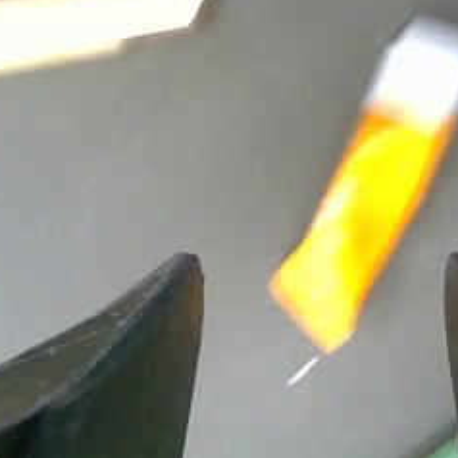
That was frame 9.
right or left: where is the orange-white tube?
right

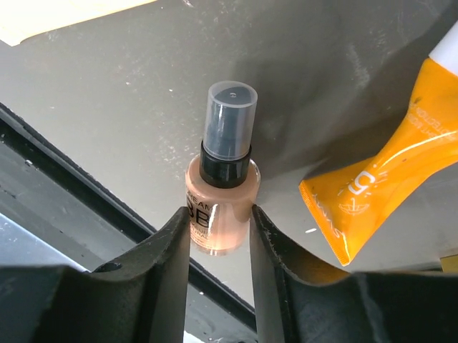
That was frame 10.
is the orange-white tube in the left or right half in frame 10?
right

